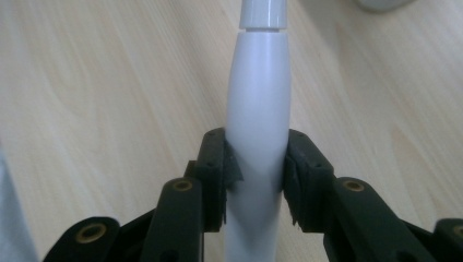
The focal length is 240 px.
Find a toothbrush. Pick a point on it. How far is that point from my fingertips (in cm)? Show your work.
Where the fingertips would meet: at (249, 144), depth ≈ 11.2 cm
Toothbrush: at (259, 84), depth ≈ 7.9 cm
Ahead = object depth − fingertip depth = 7.9 − 11.2 = -3.3 cm
Right of the fingertips ≈ 0.1 cm
Down from the fingertips ≈ -2.2 cm
Distance = √(ahead² + right² + down²) = √((-3.3)² + 0.1² + (-2.2)²) = 4.0 cm
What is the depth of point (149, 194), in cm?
16.5
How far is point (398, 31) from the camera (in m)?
0.176
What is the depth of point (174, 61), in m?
0.178
